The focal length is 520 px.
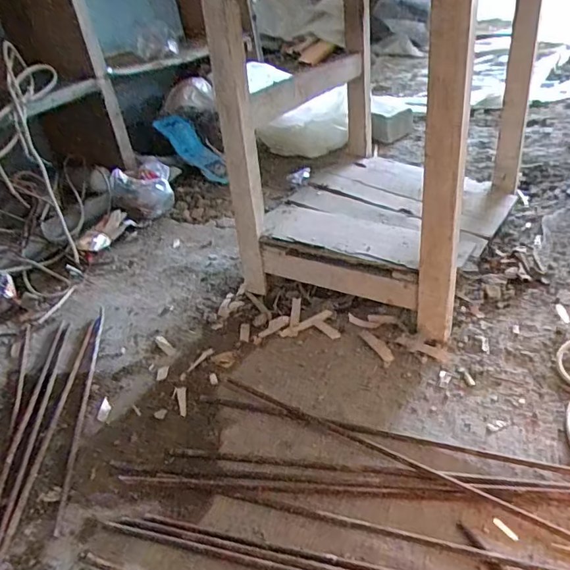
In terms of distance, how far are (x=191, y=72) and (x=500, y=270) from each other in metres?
1.301

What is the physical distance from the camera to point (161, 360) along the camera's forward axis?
100.7 centimetres

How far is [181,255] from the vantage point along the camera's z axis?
4.409ft

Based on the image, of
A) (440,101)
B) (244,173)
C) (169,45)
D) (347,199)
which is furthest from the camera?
(169,45)

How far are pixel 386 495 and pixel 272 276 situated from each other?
22.09 inches

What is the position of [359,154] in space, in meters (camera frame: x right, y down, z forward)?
(0.207, -0.366, 1.444)

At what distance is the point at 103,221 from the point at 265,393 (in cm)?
82.5

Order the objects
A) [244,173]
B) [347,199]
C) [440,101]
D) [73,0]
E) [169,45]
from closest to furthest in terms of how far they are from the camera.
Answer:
1. [440,101]
2. [244,173]
3. [347,199]
4. [73,0]
5. [169,45]

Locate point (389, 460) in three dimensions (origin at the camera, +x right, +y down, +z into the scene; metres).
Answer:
(0.148, 0.248, 0.731)

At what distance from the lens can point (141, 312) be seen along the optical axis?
1.154 meters

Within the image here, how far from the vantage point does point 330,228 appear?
108.6 cm

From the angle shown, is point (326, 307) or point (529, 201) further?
point (529, 201)

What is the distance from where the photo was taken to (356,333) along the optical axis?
99.4cm

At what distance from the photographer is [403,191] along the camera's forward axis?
127.5 cm

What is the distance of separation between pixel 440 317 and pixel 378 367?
0.463 ft

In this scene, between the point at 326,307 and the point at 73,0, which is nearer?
the point at 326,307

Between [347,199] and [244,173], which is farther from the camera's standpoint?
[347,199]

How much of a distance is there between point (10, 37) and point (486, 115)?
1673 mm

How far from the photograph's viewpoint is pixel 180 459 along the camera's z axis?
78.6cm

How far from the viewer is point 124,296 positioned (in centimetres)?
120.8

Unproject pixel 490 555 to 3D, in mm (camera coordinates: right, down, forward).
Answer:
(241, 318, 606)

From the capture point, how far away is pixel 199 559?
0.648m

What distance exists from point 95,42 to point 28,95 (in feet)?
0.864
